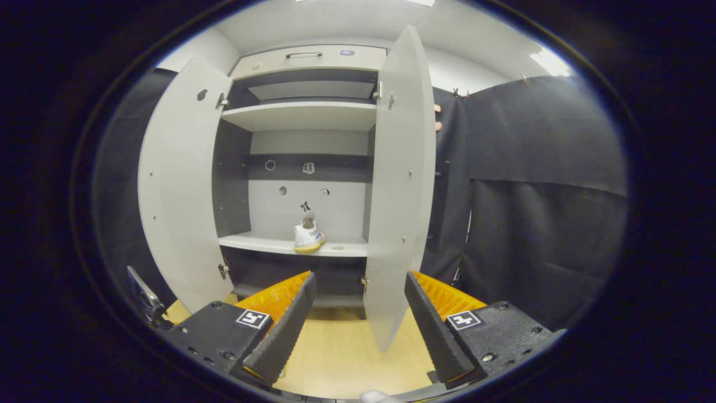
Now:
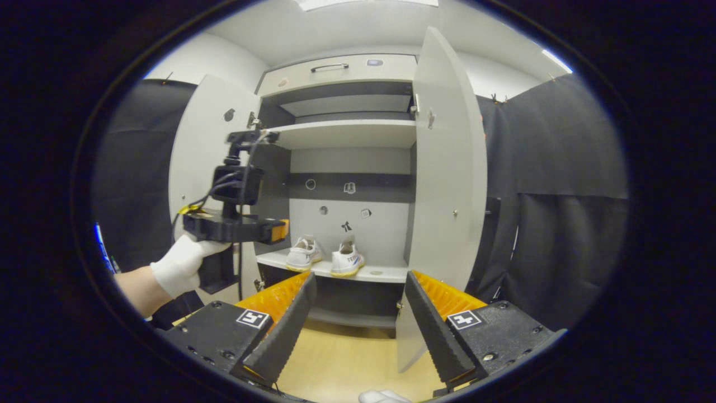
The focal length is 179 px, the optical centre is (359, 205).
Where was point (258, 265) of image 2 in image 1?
[221, 248]
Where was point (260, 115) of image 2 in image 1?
[229, 96]
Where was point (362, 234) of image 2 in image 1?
[322, 212]
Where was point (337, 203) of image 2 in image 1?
[295, 183]
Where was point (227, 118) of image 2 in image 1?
[199, 98]
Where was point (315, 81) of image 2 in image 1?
[288, 67]
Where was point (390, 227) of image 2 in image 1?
[348, 206]
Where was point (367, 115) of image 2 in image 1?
[330, 100]
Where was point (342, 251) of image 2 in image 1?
[304, 225]
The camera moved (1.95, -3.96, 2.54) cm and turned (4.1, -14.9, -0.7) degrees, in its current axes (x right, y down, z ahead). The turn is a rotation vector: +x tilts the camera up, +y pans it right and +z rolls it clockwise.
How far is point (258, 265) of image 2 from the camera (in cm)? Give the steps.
In image 1: (221, 248)
Lens distortion: too large to triangulate
Depth by eye ≈ 48.9 cm
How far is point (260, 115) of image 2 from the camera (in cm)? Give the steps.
In image 1: (229, 96)
Lens distortion: too large to triangulate
Depth by eye ≈ 43.3 cm
